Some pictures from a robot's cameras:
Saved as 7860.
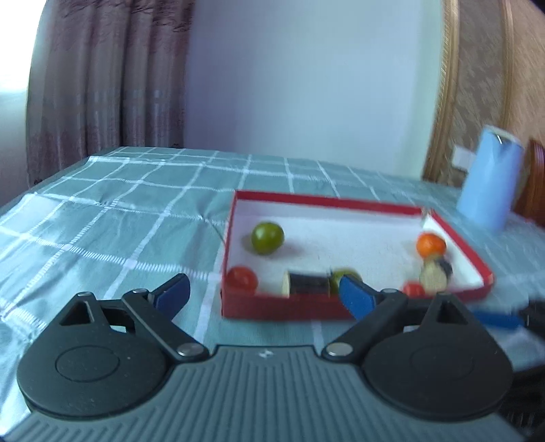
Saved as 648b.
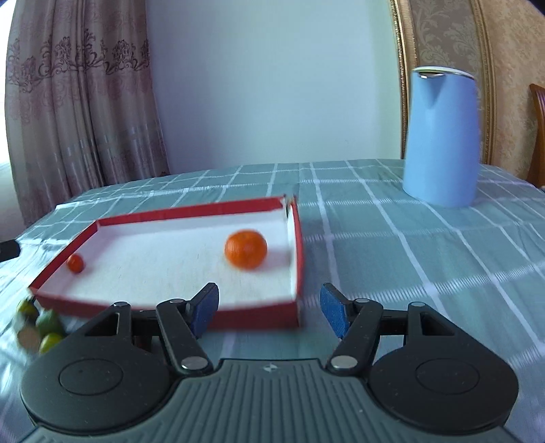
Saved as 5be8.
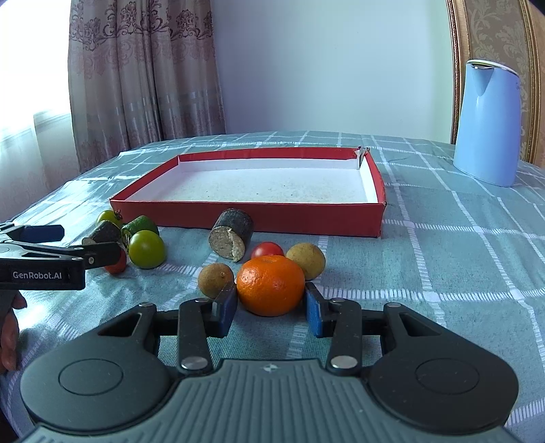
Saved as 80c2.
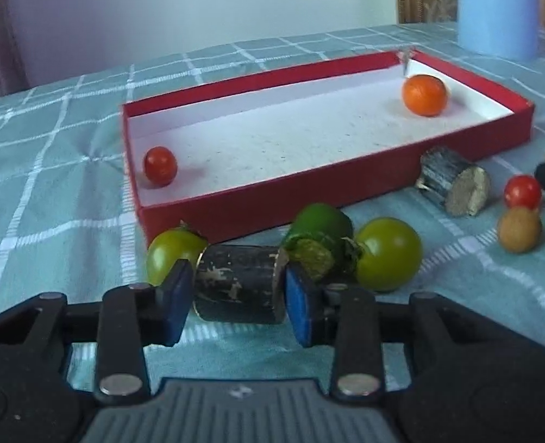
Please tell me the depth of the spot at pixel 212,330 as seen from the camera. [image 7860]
17.5 cm.
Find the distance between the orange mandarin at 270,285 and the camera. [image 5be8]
12.6 cm.
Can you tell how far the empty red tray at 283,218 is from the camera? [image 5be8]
23.1 cm.
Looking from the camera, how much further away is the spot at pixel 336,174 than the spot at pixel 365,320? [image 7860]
51.0 cm.
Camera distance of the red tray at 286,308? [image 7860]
17.8 cm.
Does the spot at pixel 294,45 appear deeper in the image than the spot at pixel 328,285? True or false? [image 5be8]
True.
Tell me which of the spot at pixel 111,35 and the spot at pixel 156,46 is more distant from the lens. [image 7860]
The spot at pixel 156,46.
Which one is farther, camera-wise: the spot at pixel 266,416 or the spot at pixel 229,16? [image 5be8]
The spot at pixel 229,16.
